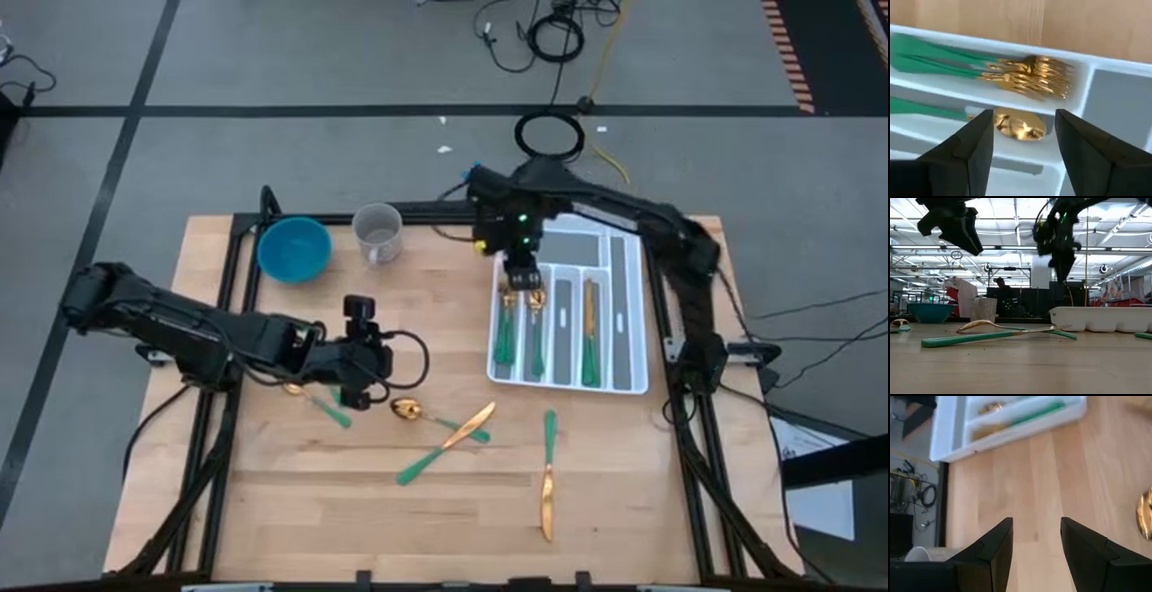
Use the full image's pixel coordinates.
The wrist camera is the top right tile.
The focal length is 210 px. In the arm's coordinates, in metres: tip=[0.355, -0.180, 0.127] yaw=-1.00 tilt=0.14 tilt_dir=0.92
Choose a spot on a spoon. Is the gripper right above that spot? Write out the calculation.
Spoon: at (1017, 125)
Where the gripper would land: (1020, 77)
Error right in the image ≈ -0.002 m
Error up in the image ≈ -0.053 m
Image right, in the arm's axes = (cos(yaw), sin(yaw)) = (cos(-1.00), sin(-1.00)) = (0.540, -0.841)
Image up, in the arm's axes = (-sin(yaw), cos(yaw)) = (0.841, 0.540)
Move = error right × image right + error up × image up = -0.002 × (0.540, -0.841) + (-0.053) × (0.841, 0.540) = (-0.046, -0.027) m
New position = tip + move = (0.355, -0.180) + (-0.046, -0.027) = (0.309, -0.207) m
Distance to move = √((-0.046)² + (-0.027)²) = 0.053 m
Lined up (within 0.02 m)? 0.053 ≥ 0.02, so no
